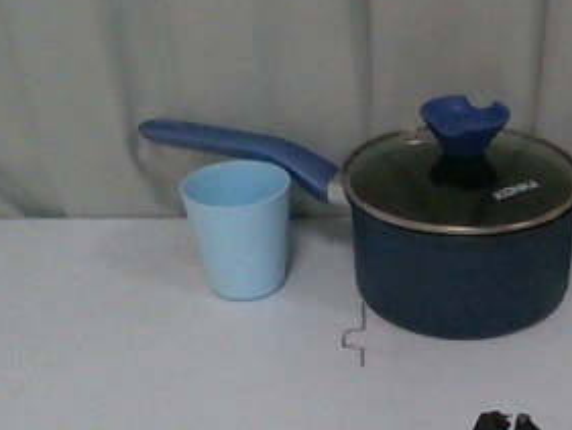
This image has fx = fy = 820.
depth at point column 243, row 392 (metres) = 0.52
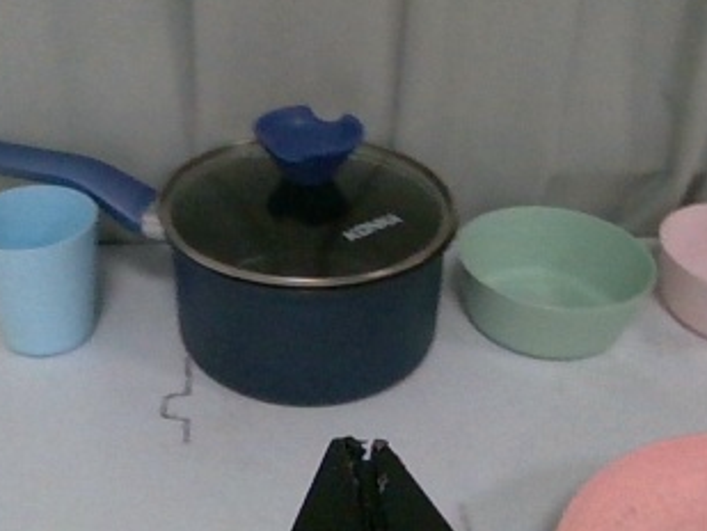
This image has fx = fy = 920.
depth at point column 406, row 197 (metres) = 0.53
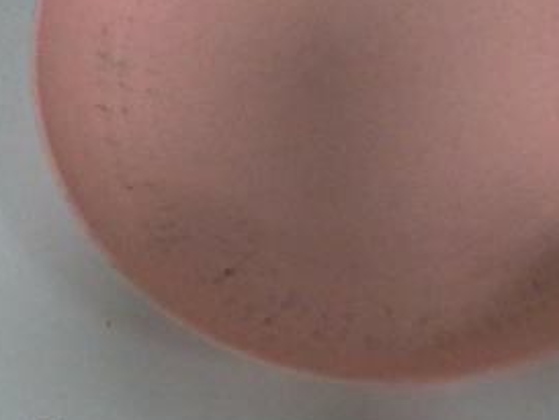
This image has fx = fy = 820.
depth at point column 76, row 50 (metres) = 0.27
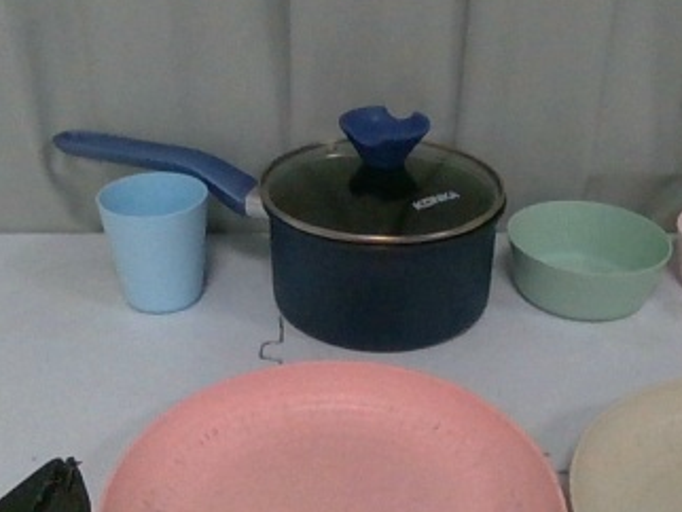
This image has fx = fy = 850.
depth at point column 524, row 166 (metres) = 0.68
